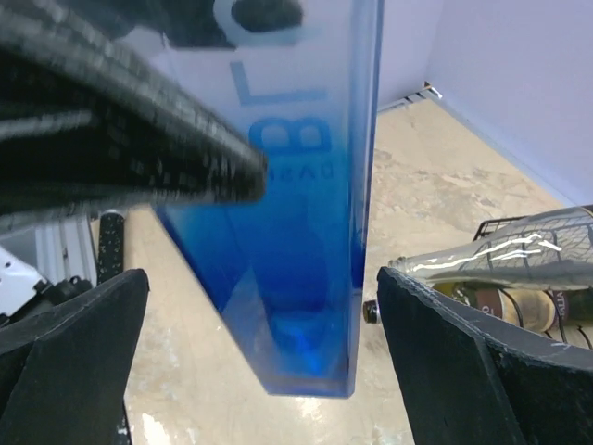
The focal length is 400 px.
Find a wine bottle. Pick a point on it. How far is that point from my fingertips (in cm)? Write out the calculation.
Where the fingertips would meet: at (258, 299), depth ~ 14.8 cm
Wine bottle: at (575, 247), depth ~ 37.9 cm
Forward = object depth - fingertip depth = 37.9 - 14.8 = 23.1 cm
Right of the fingertips ~ 30.0 cm
Down from the fingertips ~ -0.7 cm
Distance = sqrt(forward**2 + right**2 + down**2) = sqrt(23.1**2 + 30.0**2 + (-0.7)**2) = 37.9 cm
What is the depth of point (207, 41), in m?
0.071
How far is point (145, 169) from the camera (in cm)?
8.3
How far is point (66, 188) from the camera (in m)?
0.087
